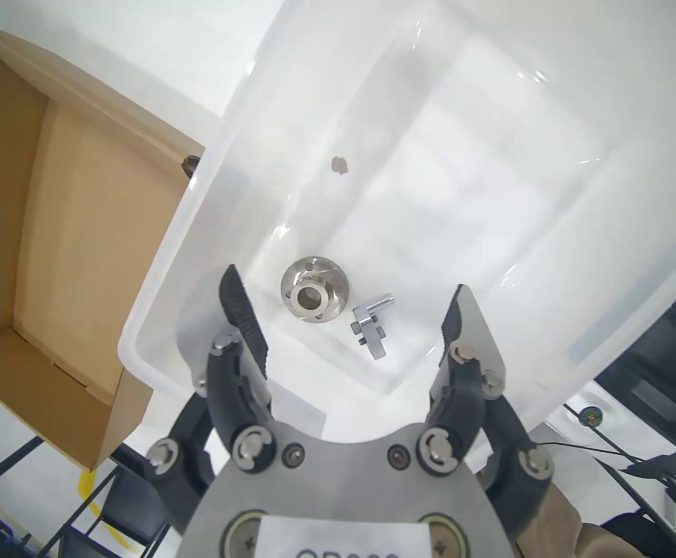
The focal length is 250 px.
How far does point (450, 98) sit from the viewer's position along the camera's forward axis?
0.527 feet

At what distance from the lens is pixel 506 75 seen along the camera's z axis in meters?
0.152

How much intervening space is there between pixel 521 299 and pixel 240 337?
207 millimetres

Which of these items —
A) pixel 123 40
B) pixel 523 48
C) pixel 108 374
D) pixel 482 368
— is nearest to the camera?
pixel 482 368

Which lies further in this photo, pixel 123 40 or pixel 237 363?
pixel 123 40

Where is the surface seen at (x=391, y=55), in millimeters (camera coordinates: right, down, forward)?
(38, -145, 156)

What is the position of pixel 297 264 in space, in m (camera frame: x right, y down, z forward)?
(-0.027, -0.012, 0.189)

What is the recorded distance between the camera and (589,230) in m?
0.170

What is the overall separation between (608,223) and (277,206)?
0.241 meters

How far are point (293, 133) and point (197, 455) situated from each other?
0.184 metres

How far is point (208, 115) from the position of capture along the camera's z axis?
0.191 m

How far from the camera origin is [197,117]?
0.636ft

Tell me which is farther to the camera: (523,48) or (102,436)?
(102,436)

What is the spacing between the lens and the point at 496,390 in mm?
79

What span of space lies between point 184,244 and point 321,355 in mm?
146

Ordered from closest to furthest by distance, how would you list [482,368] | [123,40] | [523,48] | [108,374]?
[482,368]
[523,48]
[123,40]
[108,374]

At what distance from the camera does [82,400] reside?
0.266 m

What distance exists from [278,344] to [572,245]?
0.245 meters

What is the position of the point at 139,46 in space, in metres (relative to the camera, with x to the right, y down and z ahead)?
(-0.159, -0.192, 0.188)

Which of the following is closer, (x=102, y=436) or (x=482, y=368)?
(x=482, y=368)

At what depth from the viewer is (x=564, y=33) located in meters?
0.137

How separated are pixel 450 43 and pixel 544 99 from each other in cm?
7.2

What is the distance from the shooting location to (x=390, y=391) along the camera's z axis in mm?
232
